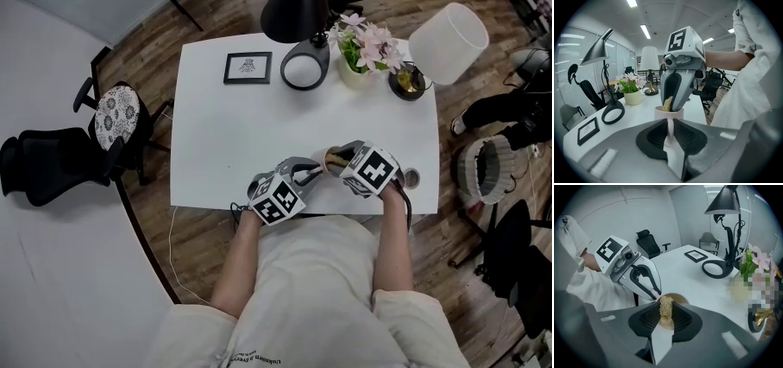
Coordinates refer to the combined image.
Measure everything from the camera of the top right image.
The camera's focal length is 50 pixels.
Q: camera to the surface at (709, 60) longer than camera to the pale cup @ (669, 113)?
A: yes
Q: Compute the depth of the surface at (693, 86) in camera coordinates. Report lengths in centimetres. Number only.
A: 11.4
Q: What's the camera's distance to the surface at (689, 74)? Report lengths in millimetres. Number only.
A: 104
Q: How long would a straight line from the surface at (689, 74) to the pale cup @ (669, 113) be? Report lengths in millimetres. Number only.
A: 95
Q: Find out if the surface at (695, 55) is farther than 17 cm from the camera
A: no
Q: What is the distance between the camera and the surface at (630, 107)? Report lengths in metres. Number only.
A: 0.278
